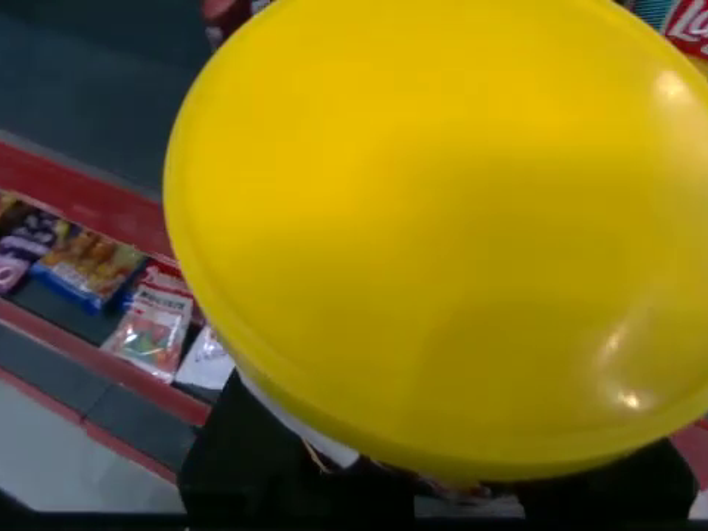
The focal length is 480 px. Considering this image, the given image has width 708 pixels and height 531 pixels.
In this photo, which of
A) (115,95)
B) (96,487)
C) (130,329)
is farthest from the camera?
(96,487)

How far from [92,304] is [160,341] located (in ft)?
0.43

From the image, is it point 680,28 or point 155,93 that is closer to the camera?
point 680,28

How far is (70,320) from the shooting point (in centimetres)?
74.7

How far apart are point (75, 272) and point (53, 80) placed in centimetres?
42.2

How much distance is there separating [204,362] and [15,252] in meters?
0.41

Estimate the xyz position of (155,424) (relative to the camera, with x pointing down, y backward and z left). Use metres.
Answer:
(0.339, -1.046, 0.426)

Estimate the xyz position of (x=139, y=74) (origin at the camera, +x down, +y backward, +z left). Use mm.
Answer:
(-165, -423, 186)

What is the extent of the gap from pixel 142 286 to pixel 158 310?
0.06 metres

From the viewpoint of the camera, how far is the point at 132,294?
76.1cm

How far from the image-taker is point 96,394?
3.566ft

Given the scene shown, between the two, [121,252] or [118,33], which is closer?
[118,33]

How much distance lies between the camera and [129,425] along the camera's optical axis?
1047 mm

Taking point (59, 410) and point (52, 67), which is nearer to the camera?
point (52, 67)

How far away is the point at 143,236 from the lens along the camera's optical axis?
0.33 m

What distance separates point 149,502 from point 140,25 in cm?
96.2

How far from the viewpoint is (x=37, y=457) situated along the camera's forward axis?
1101 mm

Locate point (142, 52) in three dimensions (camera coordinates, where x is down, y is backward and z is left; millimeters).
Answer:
(-196, -450, 195)

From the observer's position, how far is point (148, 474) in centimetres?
106.9

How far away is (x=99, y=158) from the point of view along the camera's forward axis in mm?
345

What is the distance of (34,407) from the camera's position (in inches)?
45.74

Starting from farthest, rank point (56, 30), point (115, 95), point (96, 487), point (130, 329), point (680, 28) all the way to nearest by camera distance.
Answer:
1. point (96, 487)
2. point (130, 329)
3. point (56, 30)
4. point (115, 95)
5. point (680, 28)

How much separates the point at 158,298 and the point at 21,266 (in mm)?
270
